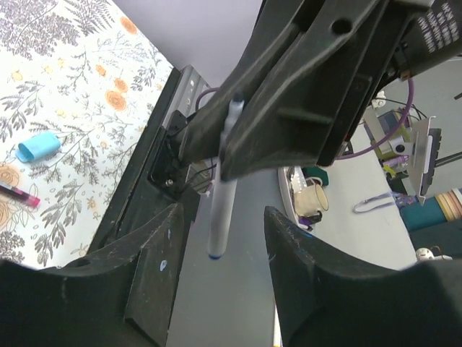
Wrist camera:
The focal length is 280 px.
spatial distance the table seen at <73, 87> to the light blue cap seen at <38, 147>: 0.134 m.
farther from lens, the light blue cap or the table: The table.
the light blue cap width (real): 0.025 m.
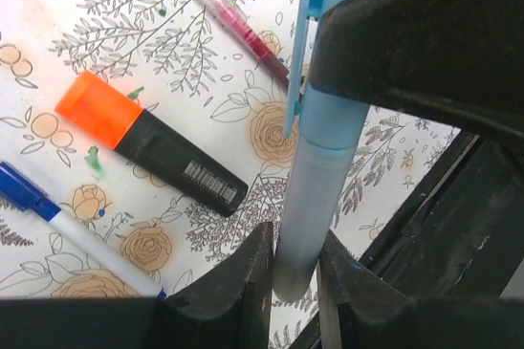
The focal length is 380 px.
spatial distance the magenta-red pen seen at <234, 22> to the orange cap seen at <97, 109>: 0.093 m.
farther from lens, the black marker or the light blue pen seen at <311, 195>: The black marker.
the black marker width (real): 0.026 m.
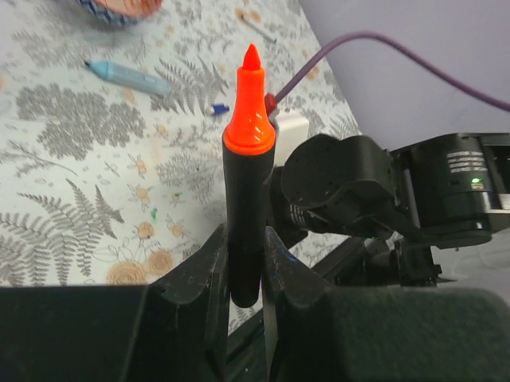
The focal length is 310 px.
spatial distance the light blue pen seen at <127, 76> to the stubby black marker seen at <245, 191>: 0.352 m.
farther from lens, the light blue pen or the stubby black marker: The light blue pen.
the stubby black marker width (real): 0.014 m.
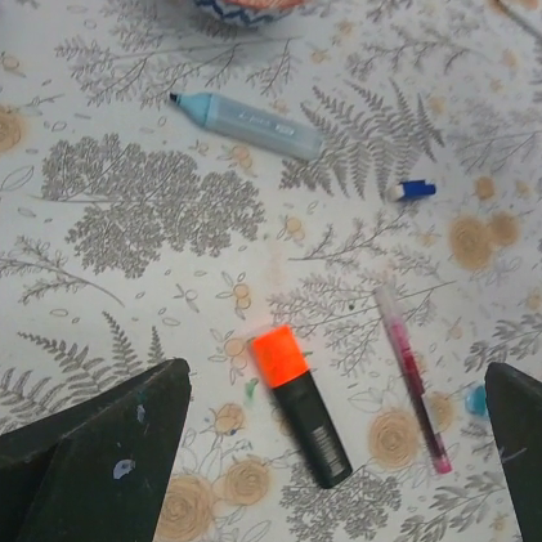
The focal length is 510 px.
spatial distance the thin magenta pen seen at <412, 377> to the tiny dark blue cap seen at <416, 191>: 0.141 m.
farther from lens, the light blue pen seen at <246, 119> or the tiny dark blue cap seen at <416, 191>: The tiny dark blue cap.
